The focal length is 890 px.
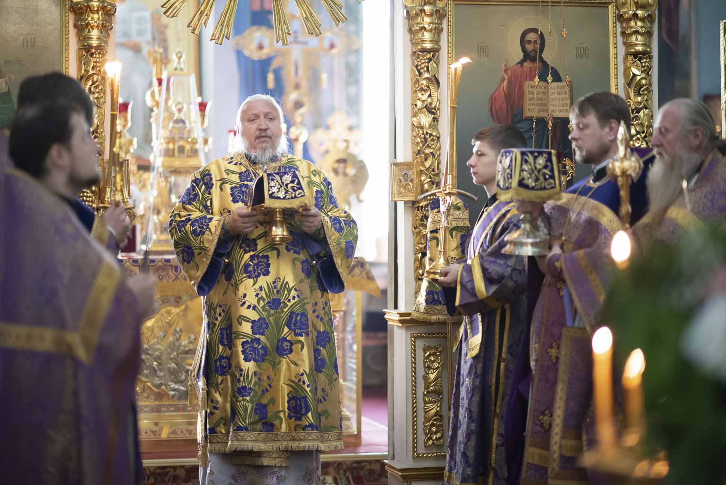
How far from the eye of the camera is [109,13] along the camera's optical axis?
5.18m

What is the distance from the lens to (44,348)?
2.28 meters

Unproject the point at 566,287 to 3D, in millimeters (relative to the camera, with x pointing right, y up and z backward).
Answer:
(861, -189, -3789)

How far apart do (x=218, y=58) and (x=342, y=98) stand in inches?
58.8

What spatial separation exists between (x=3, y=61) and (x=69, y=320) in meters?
3.26

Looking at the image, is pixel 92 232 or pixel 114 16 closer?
pixel 92 232

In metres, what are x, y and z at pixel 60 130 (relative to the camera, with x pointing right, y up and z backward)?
(-0.84, 0.31, -2.50)

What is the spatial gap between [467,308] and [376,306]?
20.4 feet

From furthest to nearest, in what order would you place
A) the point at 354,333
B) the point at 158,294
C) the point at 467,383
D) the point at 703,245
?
the point at 354,333, the point at 158,294, the point at 467,383, the point at 703,245

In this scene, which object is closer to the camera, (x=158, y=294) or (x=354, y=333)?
(x=158, y=294)

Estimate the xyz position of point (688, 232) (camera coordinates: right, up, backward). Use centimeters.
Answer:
(48, 2, -133)

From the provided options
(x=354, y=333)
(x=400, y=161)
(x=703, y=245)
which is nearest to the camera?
(x=703, y=245)

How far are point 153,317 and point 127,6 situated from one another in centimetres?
453

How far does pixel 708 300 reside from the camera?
1169 mm

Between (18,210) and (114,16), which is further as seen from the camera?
(114,16)

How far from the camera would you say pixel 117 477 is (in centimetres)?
239

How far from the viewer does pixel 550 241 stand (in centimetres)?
385

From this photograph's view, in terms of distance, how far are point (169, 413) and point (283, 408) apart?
8.70 ft

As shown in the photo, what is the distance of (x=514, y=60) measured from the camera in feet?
18.0

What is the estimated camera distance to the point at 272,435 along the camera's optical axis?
4492mm

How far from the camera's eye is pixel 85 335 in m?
2.30

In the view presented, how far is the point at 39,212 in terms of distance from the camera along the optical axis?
7.57 ft

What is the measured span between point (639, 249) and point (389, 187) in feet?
8.45
